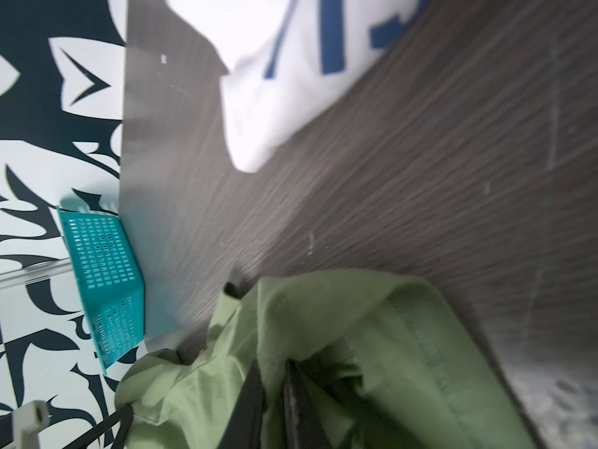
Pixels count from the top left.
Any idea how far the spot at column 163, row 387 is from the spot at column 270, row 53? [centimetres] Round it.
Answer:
roughly 34 centimeters
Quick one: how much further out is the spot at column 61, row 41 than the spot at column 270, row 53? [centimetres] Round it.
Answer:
roughly 20 centimeters
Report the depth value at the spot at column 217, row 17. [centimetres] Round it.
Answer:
roughly 11 centimeters
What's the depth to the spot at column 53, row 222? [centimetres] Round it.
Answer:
roughly 53 centimeters
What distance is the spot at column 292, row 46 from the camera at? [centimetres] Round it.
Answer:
roughly 8 centimeters
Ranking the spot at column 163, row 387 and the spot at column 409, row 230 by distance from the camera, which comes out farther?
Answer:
the spot at column 163, row 387
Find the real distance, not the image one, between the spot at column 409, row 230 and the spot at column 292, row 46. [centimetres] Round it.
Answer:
roughly 7 centimeters
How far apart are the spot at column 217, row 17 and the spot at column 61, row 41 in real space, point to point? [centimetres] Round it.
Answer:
roughly 33 centimeters
